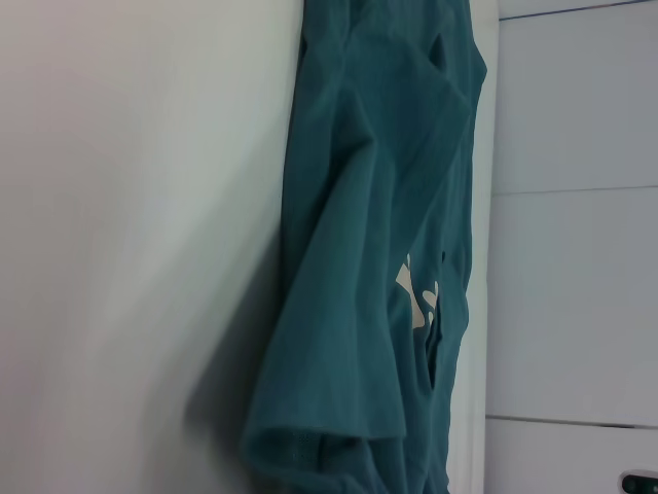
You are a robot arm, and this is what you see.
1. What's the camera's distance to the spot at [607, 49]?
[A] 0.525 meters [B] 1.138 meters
B
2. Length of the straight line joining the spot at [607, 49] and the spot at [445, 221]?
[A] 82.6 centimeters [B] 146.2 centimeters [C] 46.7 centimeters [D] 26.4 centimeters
A
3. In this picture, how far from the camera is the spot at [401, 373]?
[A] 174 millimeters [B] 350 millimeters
B
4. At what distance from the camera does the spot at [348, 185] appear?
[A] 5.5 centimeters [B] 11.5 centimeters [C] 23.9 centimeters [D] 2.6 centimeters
C
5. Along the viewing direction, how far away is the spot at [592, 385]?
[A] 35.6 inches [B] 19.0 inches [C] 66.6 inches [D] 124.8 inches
A
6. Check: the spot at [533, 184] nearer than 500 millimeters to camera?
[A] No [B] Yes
A
